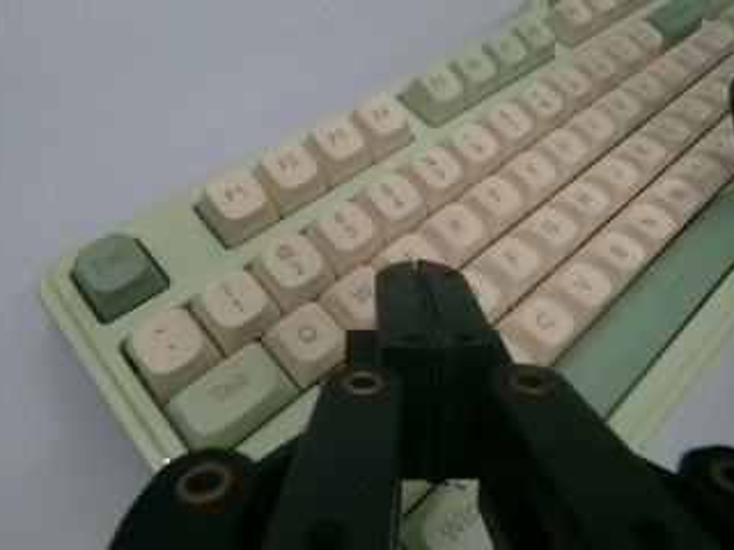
If I'm looking through this camera, how far away is the Tab key at x=225, y=390 (centimetres)? Roughly is fine. Say it as you would aloud.
Twelve centimetres
depth of the Esc key at x=115, y=273
(Unit: centimetres) Roughly is fine. Say it as you would aloud.
Thirteen centimetres
Where along the depth axis is the green space bar at x=666, y=285, counting from the camera (centimetres)? Roughly is fine. Say it as you would aloud.
Fifteen centimetres
Going by depth from the camera, is the point at x=223, y=113 the nearer one relative to the point at x=519, y=106? Return a boolean.
False
Please report the distance between the lens and the point at x=180, y=211. (Unit: centimetres) Roughly is fine. Say it as you would aloud.
Fifteen centimetres
Work out how far the Tab key at x=225, y=390 is from the green space bar at x=666, y=285. (Unit: centimetres) Roughly is fine. Say it as you would aloud.
Thirteen centimetres
